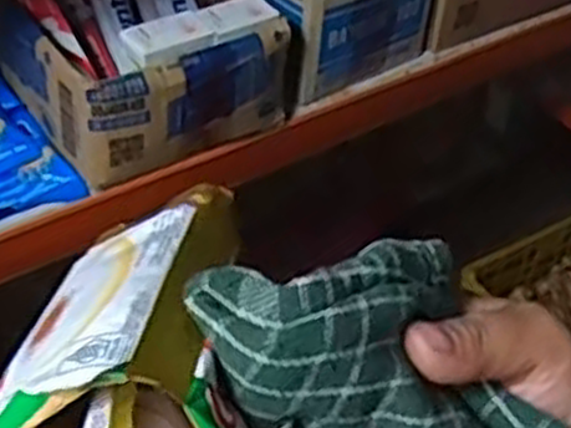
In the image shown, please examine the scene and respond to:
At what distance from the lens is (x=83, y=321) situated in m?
0.259

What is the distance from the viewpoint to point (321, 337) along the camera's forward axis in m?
0.241

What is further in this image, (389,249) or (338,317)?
(389,249)

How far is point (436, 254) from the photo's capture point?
0.963 ft

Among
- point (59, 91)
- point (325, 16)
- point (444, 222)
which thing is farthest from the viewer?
point (444, 222)

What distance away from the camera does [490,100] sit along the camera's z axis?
212.7 cm

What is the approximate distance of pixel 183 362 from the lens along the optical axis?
0.247 metres

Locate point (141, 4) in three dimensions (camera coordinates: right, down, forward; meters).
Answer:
(-0.123, -0.179, 0.840)

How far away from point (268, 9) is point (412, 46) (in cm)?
19.6

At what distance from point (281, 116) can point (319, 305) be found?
0.575 m

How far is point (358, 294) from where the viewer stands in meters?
0.253

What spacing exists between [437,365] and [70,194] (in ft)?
1.689

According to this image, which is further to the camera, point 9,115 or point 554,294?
point 554,294

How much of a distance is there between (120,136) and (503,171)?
5.241 feet

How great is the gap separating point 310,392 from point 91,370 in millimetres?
55

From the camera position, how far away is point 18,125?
2.496 ft

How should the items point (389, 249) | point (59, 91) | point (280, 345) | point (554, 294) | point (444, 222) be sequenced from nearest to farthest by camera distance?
point (280, 345)
point (389, 249)
point (59, 91)
point (554, 294)
point (444, 222)

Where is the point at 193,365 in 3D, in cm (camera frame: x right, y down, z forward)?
(-2.3, 3.8, 24.7)

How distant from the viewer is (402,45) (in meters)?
0.886

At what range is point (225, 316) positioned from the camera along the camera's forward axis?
249mm

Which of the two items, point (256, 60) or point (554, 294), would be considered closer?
point (256, 60)

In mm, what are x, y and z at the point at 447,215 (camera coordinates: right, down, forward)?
(369, 4, 2206)

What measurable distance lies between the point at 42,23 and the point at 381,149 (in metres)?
1.449
